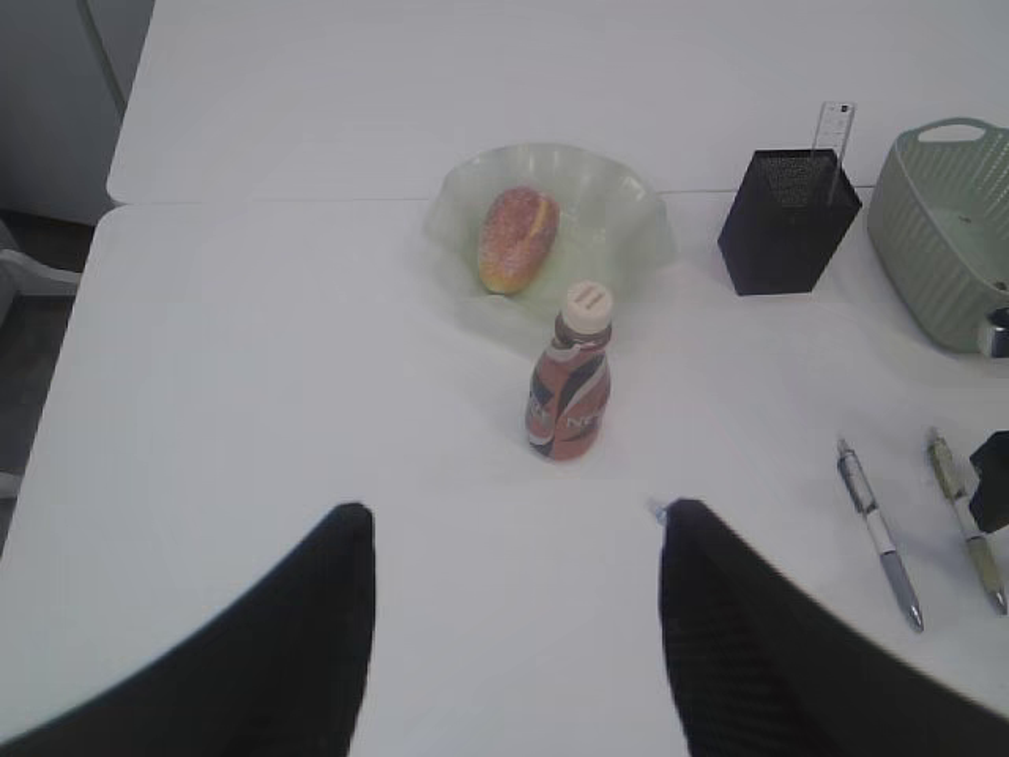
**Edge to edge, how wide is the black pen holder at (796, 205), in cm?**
9.2 cm

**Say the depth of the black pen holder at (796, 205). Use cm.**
64.6 cm

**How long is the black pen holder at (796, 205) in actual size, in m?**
0.131 m

